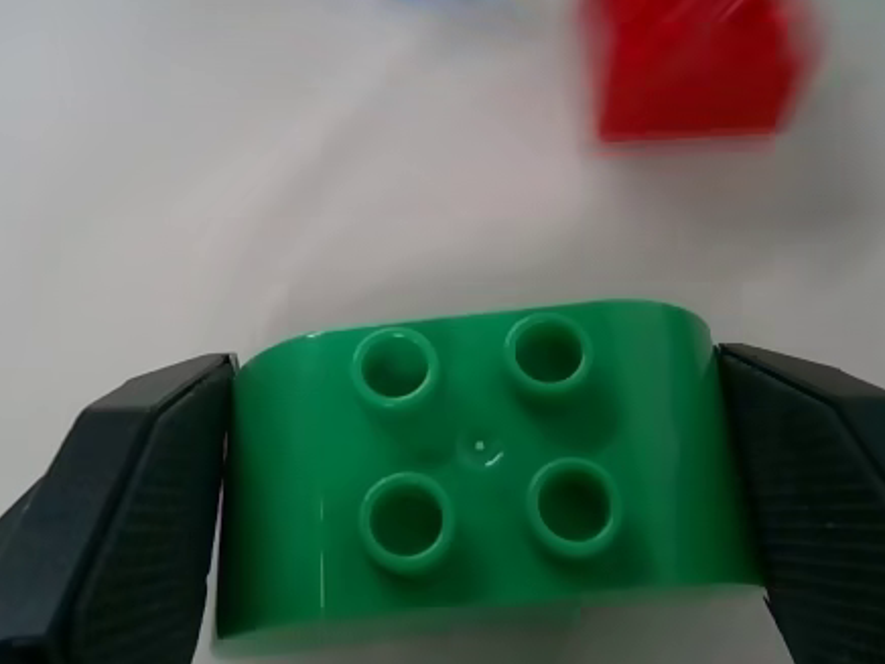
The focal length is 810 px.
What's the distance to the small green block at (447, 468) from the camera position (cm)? Maybe 7.9 centimetres.
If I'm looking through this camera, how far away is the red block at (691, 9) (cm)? The camera is 11.3 centimetres from the red block at (691, 9).
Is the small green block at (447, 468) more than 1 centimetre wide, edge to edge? Yes.
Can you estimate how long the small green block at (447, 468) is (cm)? About 5.4 centimetres, I think.
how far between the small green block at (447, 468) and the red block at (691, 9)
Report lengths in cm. It comes to 7.6 centimetres.
